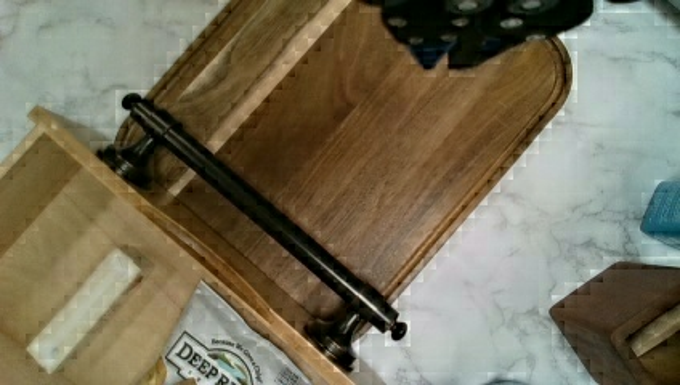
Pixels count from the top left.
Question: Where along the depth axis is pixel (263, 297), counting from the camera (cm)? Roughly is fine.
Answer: 39 cm

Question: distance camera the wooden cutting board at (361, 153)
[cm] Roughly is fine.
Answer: 48 cm

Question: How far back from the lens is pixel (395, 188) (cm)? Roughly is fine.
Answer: 47 cm

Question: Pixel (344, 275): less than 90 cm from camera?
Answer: Yes

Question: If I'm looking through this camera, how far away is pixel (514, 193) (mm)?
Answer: 483 mm

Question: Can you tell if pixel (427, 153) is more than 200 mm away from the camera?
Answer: Yes

